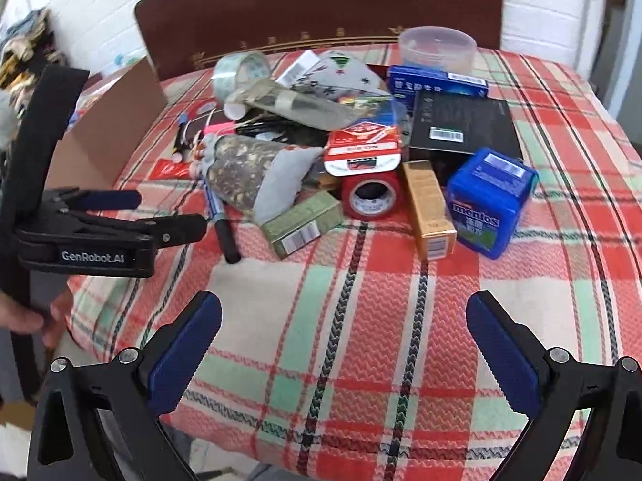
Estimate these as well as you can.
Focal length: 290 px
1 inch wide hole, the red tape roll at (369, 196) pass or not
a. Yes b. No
b. No
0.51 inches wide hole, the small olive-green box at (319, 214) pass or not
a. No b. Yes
a. No
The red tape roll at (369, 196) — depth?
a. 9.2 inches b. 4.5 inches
a. 9.2 inches
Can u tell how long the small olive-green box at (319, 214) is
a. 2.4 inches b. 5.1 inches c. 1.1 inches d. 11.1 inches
a. 2.4 inches
